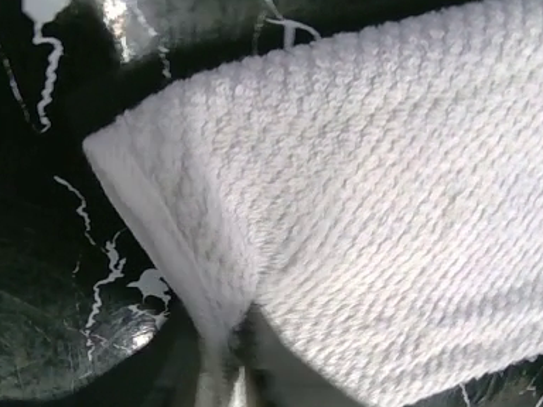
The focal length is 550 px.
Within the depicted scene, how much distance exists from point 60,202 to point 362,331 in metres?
0.091

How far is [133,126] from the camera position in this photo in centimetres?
11.4

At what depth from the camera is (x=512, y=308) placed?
0.179m

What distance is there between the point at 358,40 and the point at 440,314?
0.284 ft

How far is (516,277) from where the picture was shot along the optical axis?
17.3 cm

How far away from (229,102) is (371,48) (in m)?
0.034

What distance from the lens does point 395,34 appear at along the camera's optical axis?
0.127 meters

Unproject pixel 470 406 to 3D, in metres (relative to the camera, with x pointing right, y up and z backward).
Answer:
(0.086, -0.088, -0.239)

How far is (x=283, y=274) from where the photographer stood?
14.1 cm

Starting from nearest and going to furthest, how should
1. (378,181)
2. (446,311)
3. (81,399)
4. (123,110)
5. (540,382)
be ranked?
(81,399), (123,110), (378,181), (446,311), (540,382)

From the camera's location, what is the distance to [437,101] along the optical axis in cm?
13.3

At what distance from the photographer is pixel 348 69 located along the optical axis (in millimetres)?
122

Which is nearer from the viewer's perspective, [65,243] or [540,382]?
[65,243]

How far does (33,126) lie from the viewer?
11.0 centimetres

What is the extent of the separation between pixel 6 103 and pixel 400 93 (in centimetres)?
8.4

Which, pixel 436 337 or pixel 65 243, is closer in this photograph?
pixel 65 243

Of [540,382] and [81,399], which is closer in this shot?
[81,399]

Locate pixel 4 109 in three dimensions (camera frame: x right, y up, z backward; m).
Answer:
(-0.052, 0.019, -0.106)

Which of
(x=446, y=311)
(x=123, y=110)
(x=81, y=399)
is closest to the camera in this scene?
(x=81, y=399)

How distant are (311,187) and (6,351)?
0.085 m

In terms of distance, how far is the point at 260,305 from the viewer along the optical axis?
0.143m

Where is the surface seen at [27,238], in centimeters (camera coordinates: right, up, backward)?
(-5.5, -0.8, -11.9)

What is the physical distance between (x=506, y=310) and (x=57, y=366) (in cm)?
13.7
